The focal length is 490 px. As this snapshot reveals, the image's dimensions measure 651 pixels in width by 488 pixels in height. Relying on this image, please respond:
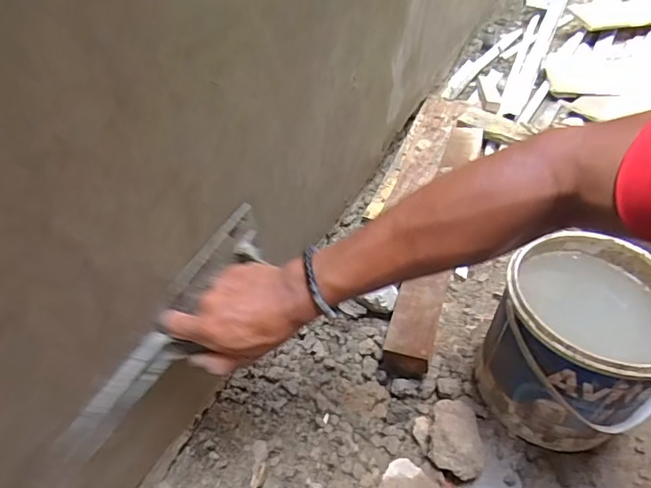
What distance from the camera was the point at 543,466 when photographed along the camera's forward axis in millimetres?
576

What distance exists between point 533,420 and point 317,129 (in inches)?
16.38

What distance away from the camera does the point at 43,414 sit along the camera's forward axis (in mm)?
345

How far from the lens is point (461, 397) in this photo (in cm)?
62.7

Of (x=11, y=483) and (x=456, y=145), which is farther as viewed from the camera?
(x=456, y=145)

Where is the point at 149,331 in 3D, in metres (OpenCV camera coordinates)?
(-0.155, 0.077, 0.422)

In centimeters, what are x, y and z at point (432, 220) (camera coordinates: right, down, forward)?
(8.0, -1.8, 37.0)

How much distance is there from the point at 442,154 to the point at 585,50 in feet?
1.592

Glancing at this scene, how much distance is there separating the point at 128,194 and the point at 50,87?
100 millimetres

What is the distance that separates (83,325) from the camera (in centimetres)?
34.9

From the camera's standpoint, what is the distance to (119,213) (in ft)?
1.115

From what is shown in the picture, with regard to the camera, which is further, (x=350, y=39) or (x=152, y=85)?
(x=350, y=39)

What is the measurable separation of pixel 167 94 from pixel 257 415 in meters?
0.413

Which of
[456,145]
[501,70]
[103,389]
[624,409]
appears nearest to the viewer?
[103,389]

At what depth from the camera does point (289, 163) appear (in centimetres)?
56.4

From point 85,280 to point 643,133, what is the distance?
0.374m

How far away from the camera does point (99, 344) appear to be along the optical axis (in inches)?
14.65

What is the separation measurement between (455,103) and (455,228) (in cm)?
69.8

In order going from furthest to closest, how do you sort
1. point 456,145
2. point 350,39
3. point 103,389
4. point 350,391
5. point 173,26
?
point 456,145
point 350,391
point 350,39
point 103,389
point 173,26

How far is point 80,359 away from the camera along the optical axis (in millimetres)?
361

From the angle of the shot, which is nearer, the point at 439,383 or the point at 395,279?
the point at 395,279

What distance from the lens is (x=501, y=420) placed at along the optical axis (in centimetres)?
60.1

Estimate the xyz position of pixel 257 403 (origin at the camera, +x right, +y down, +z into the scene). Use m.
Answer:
(-0.086, 0.201, 0.613)
